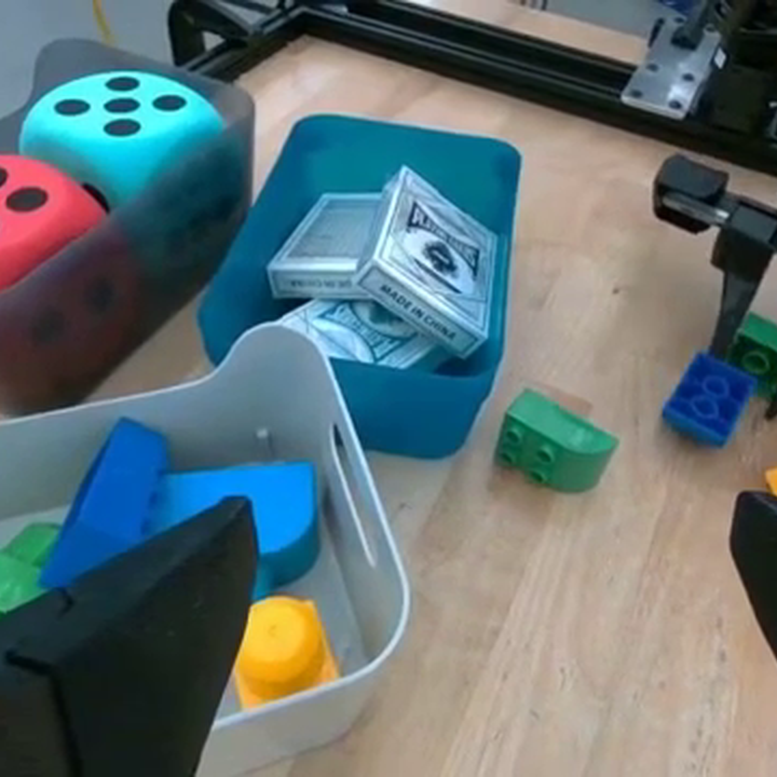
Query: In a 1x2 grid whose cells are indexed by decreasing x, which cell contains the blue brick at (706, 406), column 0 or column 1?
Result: Column 0
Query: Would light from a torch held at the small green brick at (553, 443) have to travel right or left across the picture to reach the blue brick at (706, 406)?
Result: Right
